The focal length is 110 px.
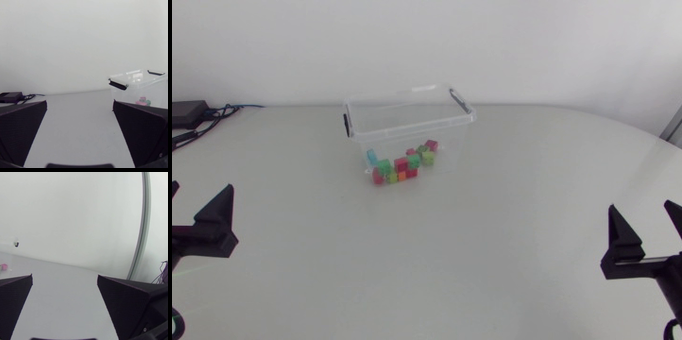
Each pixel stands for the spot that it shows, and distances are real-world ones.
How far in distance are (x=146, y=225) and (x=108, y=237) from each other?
1.084ft

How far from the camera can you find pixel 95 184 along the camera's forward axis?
708 millimetres

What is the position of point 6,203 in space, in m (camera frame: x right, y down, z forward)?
(-0.581, -0.405, 0.585)

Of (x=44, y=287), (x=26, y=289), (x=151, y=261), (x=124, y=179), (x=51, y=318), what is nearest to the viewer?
(x=26, y=289)

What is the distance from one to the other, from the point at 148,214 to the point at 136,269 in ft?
1.25

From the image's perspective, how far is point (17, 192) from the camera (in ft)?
1.92

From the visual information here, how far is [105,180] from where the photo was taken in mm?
713

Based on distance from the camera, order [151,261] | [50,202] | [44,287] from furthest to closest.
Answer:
1. [151,261]
2. [50,202]
3. [44,287]

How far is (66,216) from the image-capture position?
723 millimetres

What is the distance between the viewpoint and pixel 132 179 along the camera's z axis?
0.76m

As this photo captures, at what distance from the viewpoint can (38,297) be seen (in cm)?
34.5

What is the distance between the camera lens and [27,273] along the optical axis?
1.628 feet

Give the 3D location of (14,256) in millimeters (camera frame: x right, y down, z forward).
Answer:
(-513, 7, 673)

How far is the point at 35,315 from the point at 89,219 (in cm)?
70.6

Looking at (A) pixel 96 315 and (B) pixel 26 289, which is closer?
(B) pixel 26 289

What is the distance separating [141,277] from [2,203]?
4.958ft

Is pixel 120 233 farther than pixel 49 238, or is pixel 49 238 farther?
pixel 120 233

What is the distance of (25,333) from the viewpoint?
18.0 centimetres

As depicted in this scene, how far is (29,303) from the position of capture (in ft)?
0.97

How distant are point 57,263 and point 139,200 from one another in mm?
950

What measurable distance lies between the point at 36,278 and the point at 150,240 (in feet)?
3.62

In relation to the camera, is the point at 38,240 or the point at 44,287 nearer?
the point at 44,287

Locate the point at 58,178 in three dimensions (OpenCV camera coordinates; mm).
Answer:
(-172, -591, 632)
